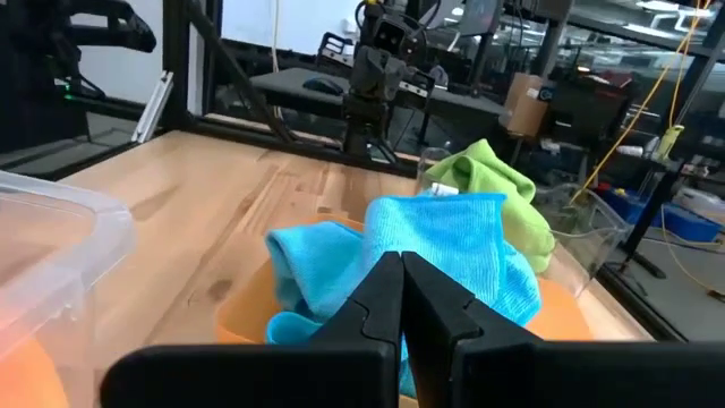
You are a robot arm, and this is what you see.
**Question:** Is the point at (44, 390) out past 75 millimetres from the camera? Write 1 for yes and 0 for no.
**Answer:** 1

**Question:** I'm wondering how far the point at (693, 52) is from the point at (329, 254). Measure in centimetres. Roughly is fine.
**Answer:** Approx. 515 centimetres.

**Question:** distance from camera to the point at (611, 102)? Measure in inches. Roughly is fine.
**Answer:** Approx. 88 inches.

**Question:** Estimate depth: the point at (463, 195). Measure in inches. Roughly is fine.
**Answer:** Approx. 11 inches.

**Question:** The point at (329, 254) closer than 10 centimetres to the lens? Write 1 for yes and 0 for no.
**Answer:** 0

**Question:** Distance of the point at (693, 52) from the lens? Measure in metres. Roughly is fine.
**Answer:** Approx. 3.79 metres.

